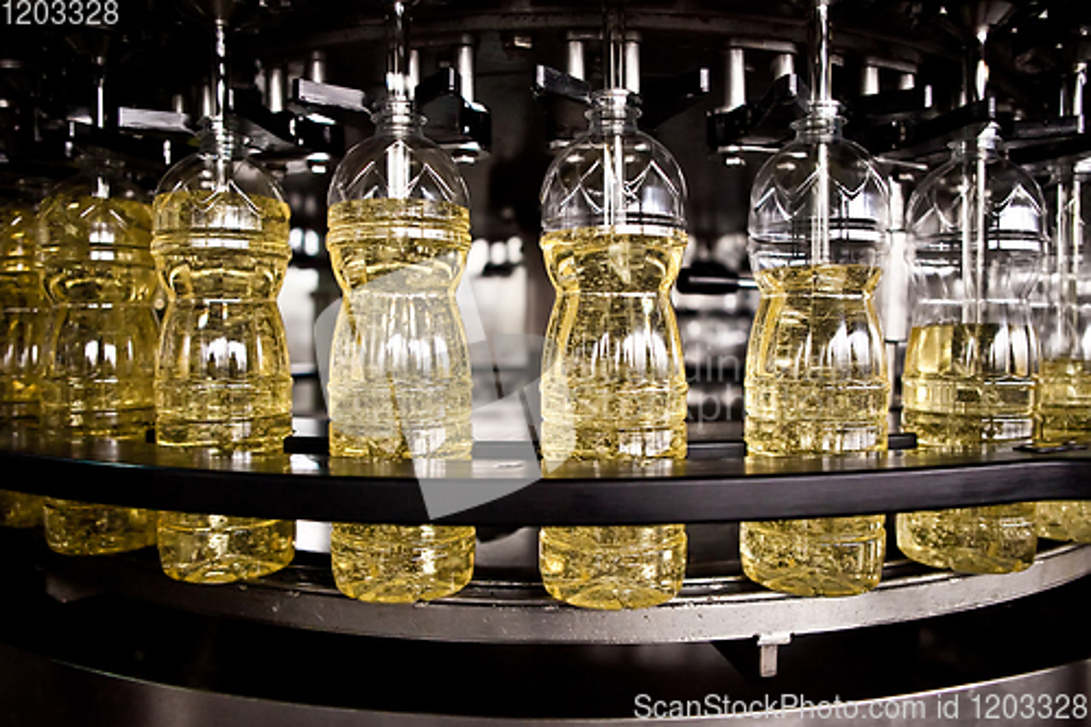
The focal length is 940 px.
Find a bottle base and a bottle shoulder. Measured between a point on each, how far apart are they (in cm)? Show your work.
Bottle base: at (400, 562), depth ≈ 51.7 cm
Bottle shoulder: at (614, 184), depth ≈ 52.8 cm
Difference in the image plane ≈ 24.0 cm
Depth difference = 52.8 - 51.7 = 1.1 cm
Straight-line distance = √(difference in the image plane² + depth difference²) = √(24.0² + 1.1²) = 24.0 cm
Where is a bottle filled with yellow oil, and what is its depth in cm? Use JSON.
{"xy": [614, 348], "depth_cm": 51.1}
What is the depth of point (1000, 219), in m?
0.607
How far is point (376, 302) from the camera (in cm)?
52.7
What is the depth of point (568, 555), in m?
0.514
